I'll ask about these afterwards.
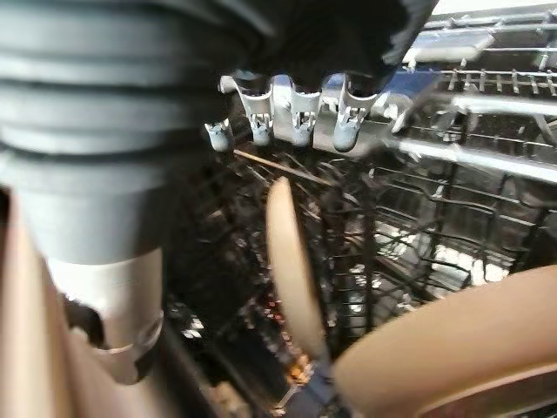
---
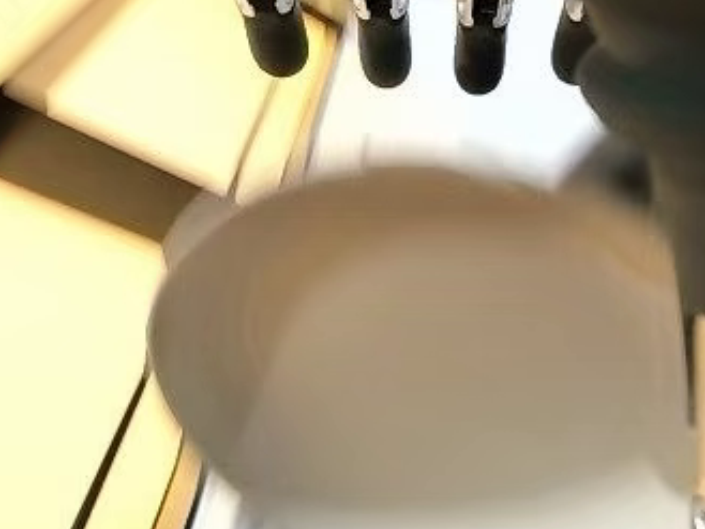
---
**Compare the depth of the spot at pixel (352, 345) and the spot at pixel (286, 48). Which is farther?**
the spot at pixel (352, 345)

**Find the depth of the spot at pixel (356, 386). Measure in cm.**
25.0 cm

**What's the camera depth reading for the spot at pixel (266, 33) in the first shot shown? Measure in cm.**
6.7 cm

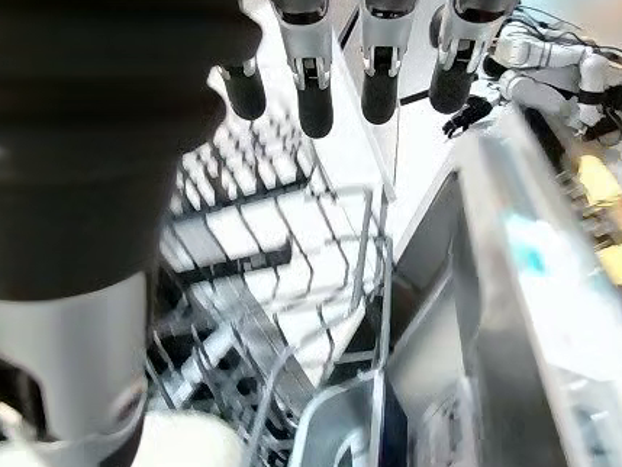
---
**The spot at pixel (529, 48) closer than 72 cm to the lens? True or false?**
false

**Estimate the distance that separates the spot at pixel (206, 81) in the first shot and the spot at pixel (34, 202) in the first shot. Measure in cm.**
5.0 cm

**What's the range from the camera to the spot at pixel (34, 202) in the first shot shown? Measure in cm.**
6.6 cm

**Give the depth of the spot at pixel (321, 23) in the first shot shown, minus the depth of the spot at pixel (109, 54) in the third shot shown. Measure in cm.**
2.9 cm

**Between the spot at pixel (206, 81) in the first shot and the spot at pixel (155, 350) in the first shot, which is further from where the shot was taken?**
the spot at pixel (155, 350) in the first shot

